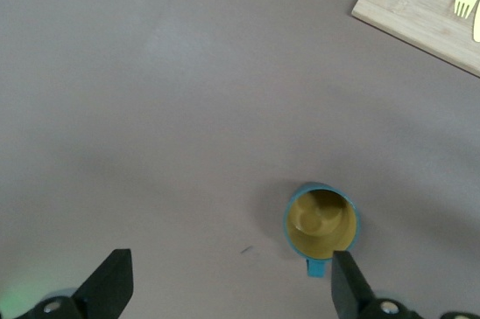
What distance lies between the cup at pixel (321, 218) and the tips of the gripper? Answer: 12.6 inches
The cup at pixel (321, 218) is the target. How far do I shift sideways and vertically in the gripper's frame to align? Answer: right by 4.1 inches; down by 2.7 inches
